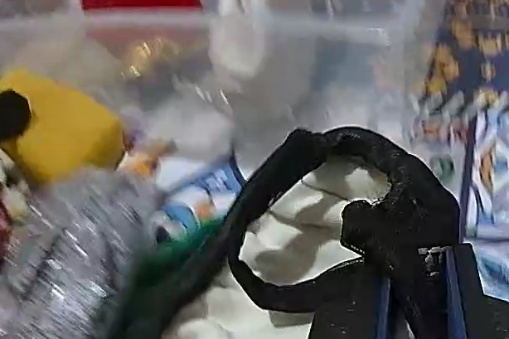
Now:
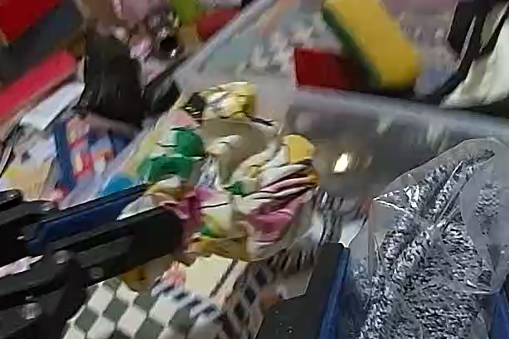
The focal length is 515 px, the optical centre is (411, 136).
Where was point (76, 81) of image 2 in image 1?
out of view
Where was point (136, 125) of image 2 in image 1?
out of view
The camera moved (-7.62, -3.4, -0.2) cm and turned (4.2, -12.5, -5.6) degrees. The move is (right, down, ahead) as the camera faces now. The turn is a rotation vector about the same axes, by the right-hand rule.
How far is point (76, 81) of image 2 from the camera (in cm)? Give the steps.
In image 1: out of view, so can't triangulate
Depth by eye ≈ 85.0 cm
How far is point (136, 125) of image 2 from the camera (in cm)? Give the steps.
In image 1: out of view, so can't triangulate
Depth by eye ≈ 75.5 cm
